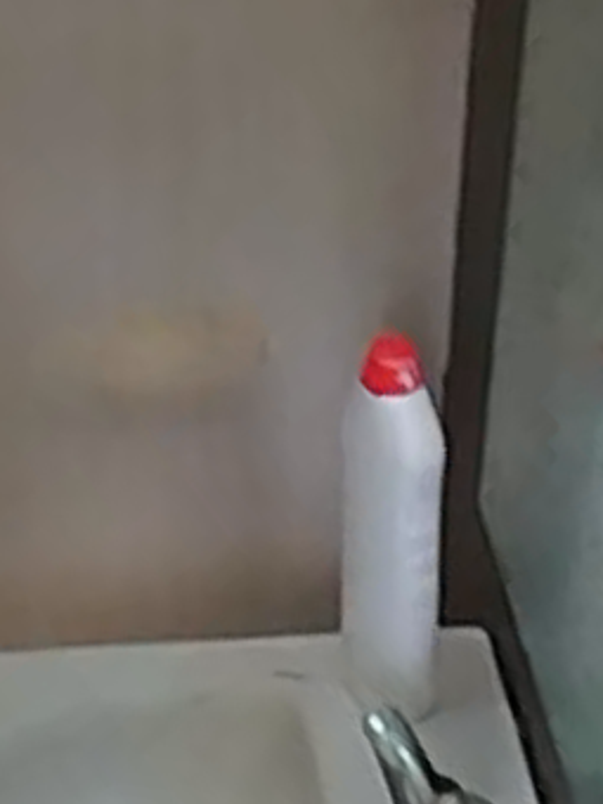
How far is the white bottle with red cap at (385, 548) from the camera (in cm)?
92.2
